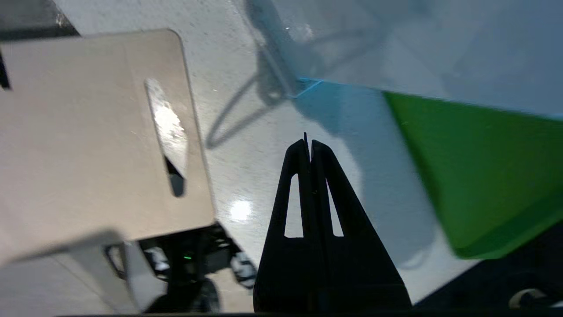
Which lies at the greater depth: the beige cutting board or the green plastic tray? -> green plastic tray
